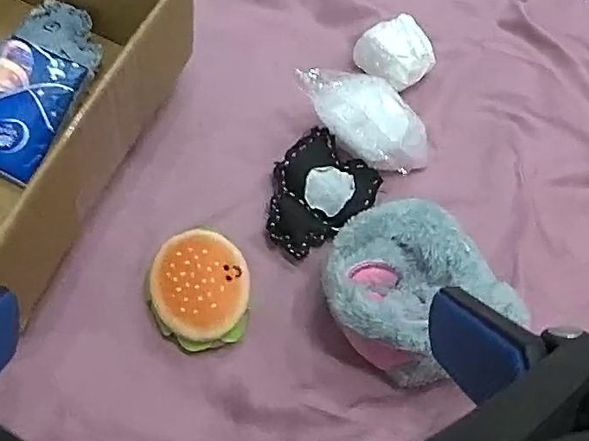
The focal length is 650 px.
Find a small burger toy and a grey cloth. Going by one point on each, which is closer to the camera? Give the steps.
Small burger toy: at (200, 291), depth: about 30.0 cm
Grey cloth: at (60, 32), depth: about 36.7 cm
Depths: 30.0 < 36.7
Closer: small burger toy
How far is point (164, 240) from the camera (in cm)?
34.0
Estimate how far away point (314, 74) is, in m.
0.40
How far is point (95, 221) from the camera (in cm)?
34.2
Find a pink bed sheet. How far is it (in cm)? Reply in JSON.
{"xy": [534, 80], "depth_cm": 42.4}
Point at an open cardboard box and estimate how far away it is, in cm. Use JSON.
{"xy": [92, 116], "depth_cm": 27.5}
